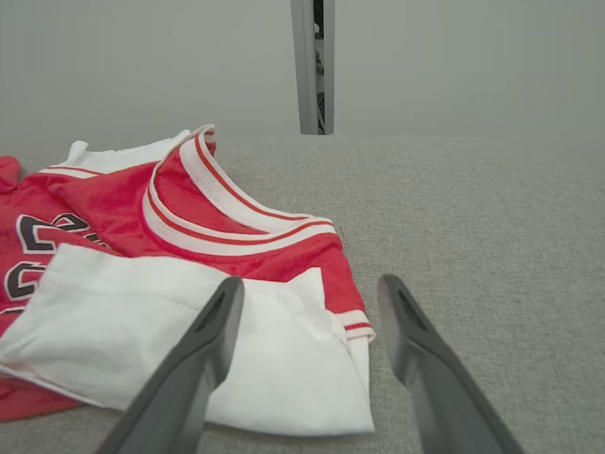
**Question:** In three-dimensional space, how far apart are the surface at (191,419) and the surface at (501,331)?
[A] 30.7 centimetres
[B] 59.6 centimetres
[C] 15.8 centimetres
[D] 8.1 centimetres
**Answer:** C

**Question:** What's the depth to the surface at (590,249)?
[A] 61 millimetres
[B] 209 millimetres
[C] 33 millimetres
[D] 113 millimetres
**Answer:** B

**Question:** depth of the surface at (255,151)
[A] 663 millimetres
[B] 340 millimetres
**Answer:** B

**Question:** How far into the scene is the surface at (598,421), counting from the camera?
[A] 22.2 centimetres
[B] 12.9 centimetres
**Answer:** B

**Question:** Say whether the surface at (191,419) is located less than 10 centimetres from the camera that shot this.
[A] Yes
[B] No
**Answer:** A

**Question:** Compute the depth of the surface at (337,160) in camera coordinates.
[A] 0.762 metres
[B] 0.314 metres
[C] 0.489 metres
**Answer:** B

